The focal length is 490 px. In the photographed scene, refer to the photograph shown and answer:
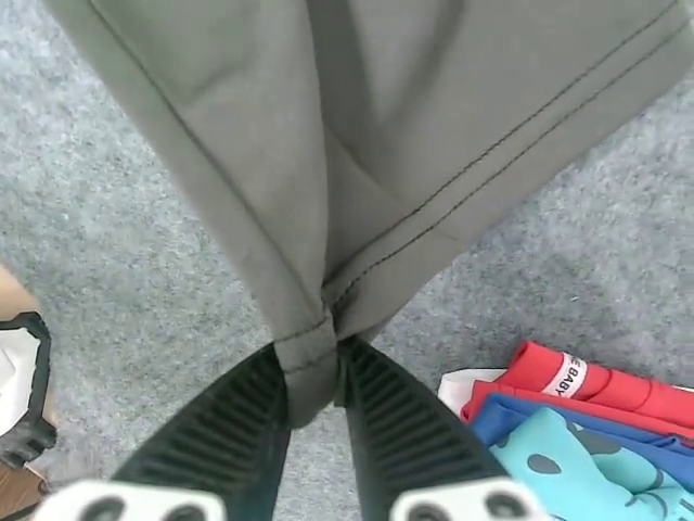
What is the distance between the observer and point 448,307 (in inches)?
8.38

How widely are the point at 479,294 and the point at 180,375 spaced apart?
0.14 metres

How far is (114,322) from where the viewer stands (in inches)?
8.67

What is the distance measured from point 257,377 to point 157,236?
115 mm

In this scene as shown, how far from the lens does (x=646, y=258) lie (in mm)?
200

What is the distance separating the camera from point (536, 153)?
0.17 meters

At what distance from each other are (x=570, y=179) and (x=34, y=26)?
0.659 feet

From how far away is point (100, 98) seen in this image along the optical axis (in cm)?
17.9

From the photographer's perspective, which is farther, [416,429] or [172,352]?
[172,352]

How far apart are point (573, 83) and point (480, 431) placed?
0.12 metres

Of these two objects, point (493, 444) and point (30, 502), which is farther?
point (30, 502)

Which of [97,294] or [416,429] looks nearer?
[416,429]

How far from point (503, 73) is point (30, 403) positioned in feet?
0.83

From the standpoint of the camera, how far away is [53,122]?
0.18 metres

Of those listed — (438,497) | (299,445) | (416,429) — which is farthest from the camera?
(299,445)

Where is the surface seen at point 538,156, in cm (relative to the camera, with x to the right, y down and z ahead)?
(6.2, -3.5, 16.7)

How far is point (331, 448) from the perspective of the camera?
0.25 meters

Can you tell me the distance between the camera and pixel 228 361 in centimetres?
22.8

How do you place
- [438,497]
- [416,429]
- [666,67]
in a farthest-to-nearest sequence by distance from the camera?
1. [666,67]
2. [416,429]
3. [438,497]

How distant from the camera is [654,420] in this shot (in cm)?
19.8

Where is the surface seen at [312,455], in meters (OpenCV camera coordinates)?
(-0.023, 0.100, 0.253)

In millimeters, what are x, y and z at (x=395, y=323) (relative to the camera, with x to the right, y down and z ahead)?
(17, 28, 218)

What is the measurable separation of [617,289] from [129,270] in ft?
0.68
